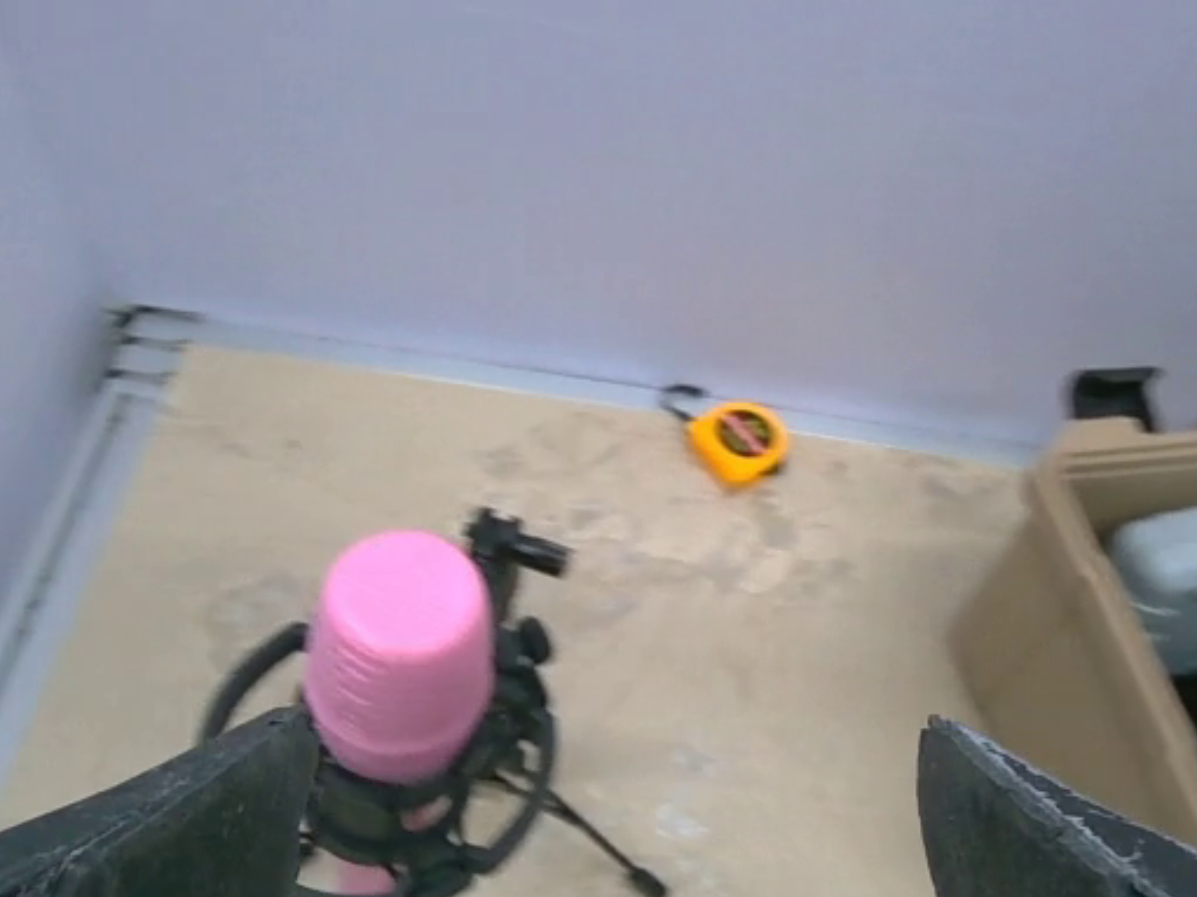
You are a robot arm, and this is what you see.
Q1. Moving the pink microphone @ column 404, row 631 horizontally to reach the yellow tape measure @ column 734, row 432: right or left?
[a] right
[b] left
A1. a

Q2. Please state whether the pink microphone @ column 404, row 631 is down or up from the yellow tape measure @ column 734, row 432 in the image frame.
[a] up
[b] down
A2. b

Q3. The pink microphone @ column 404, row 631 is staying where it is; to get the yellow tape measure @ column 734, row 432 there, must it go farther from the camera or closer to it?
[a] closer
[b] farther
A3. a

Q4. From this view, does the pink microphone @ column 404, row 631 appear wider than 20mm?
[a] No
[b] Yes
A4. b

